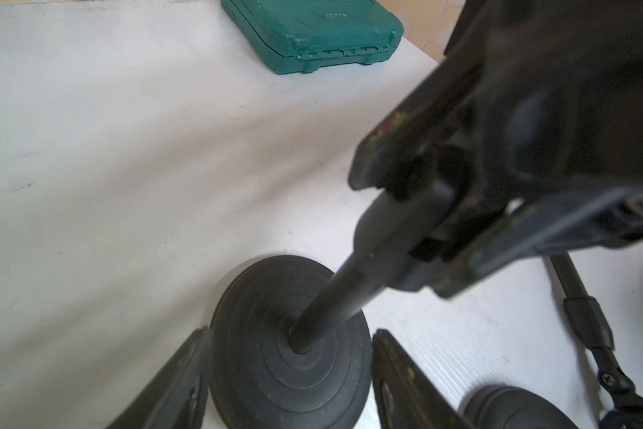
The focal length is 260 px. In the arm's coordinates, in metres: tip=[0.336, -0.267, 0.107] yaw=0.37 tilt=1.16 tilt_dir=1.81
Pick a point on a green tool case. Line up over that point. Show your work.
Green tool case: pixel (312, 22)
Where the gripper would land: (256, 371)
Error right in the picture ≈ 0.034 m
Error up in the picture ≈ 0.350 m
Picture right, in the arm's axes = (cos(yaw), sin(yaw)) = (cos(0.37), sin(0.37)) = (0.932, 0.362)
Picture up, in the arm's axes = (-sin(yaw), cos(yaw)) = (-0.362, 0.932)
Move = error right × picture right + error up × picture up = 0.034 × (0.932, 0.362) + 0.350 × (-0.362, 0.932) = (-0.095, 0.339) m
Goal = tip + move = (0.336, -0.267) + (-0.095, 0.339) = (0.241, 0.072) m
Length of the move = √((-0.095)² + 0.339²) = 0.352 m
Lined up already (within 0.02 m)? 0.352 ≥ 0.02, so no
